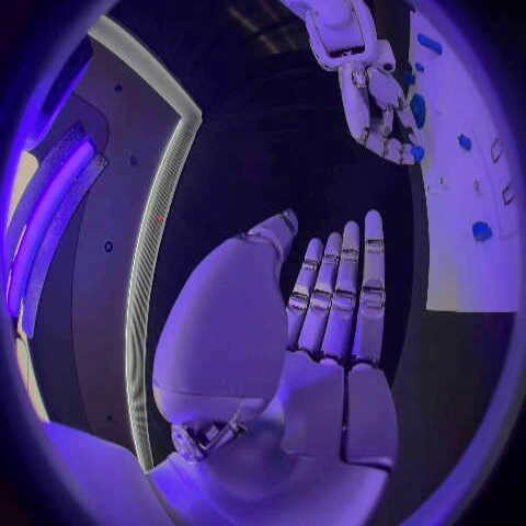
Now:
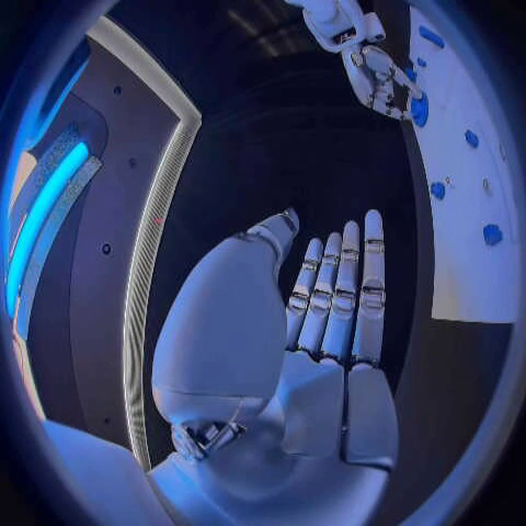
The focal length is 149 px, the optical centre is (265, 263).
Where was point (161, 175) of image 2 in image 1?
[162, 174]
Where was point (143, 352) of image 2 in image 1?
[144, 350]
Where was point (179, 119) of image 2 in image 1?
[179, 117]
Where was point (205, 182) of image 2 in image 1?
[206, 181]
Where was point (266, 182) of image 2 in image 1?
[267, 182]
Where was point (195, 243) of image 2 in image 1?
[197, 242]
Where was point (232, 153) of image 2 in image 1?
[233, 153]
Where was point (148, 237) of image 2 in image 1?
[149, 236]
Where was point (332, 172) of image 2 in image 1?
[332, 172]
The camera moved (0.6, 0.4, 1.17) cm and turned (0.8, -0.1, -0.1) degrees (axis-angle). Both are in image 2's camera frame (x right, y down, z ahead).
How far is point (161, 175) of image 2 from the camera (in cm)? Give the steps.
Same point in image 1: (162, 174)
Lens distortion: too large to triangulate
Depth by eye ≈ 92.3 cm
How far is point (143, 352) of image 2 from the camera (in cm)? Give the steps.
Same point in image 1: (144, 350)
Lens distortion: too large to triangulate
Depth by eye ≈ 75.8 cm
